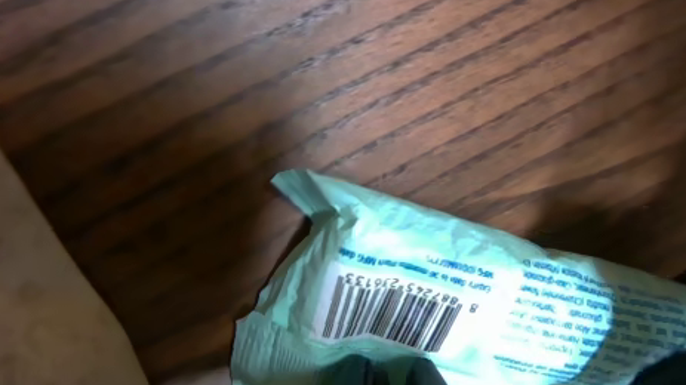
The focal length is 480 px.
- Say the depth of point (663, 12).
- 112 mm
- Distance of the pale green packet at (577, 314) from the lens?
- 90 mm
- Kindly provide the distance between point (138, 19) and the pale green packet at (577, 314).
- 97 mm
- How far back from the lens is point (190, 94)?
- 89 mm
- How far off is point (320, 357) from whoever took this picture?
- 89 mm
- What distance is point (30, 330) from the camera at?
- 80 mm
- Determine the distance from point (30, 330) to point (399, 298).
- 61 mm
